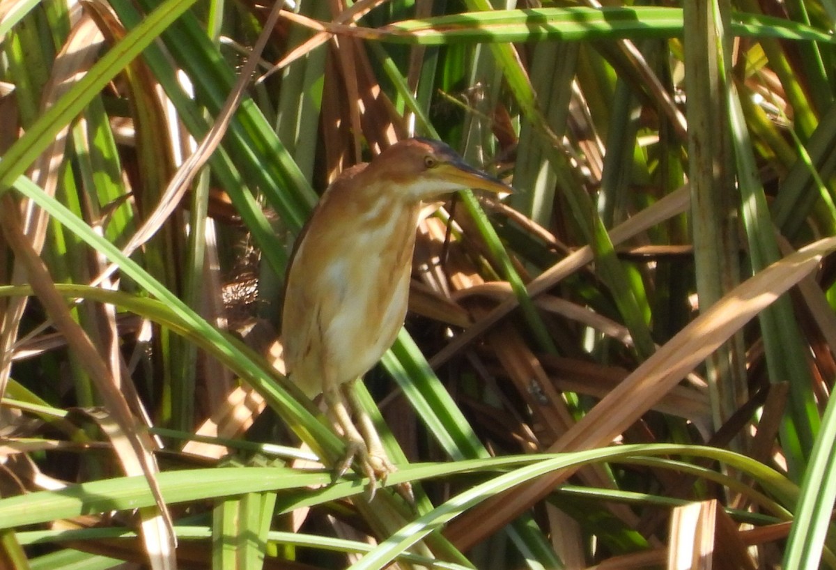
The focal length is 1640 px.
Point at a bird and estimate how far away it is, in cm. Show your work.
Position in the image: (361, 281)
Endpoints: (336, 474), (404, 141)
Apparent span = sqrt((404 - 336)^2 + (474 - 141)^2) = 340 px
Actual span ≈ 20.5 cm
Depth = focal length * actual span / apparent span = 1640 * 20.5 / 340 = 98.9 cm
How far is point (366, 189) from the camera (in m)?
0.96
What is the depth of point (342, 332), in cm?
100.2
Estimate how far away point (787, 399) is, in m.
0.89
